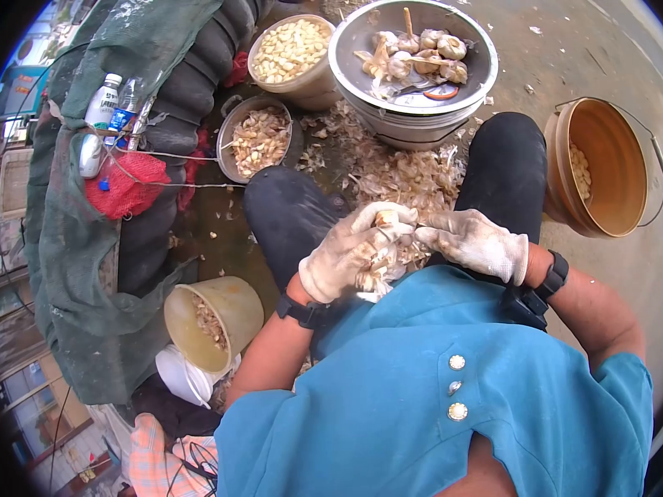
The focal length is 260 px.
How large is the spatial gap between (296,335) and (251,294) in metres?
0.658

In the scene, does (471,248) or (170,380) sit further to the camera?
(170,380)

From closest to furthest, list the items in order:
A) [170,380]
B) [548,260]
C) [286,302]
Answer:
1. [548,260]
2. [286,302]
3. [170,380]

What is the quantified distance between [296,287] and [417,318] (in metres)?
0.149

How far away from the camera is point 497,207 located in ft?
0.938

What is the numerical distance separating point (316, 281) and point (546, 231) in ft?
2.597

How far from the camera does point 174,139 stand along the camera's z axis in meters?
0.535

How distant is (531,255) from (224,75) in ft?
3.029

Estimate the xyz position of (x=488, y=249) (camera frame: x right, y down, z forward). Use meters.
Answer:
(0.162, 0.001, 0.227)

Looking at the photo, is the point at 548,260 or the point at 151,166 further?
the point at 151,166

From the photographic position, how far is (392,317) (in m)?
0.290

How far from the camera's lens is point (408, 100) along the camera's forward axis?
1.436 feet

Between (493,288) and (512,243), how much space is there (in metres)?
0.091

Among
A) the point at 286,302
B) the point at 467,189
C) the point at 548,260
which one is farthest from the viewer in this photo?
the point at 467,189

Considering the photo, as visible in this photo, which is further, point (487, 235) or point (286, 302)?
point (286, 302)

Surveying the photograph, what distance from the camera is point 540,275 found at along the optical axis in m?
0.201

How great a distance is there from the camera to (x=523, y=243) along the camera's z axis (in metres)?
0.215

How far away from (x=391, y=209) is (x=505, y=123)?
0.208m

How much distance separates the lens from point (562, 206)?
13.98 inches

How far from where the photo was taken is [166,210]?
767 mm

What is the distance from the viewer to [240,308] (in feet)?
2.656

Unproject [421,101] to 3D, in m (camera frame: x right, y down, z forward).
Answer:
(0.177, -0.299, 0.429)

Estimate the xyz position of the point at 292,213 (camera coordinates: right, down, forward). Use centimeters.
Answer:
(-6.0, -5.4, 38.7)
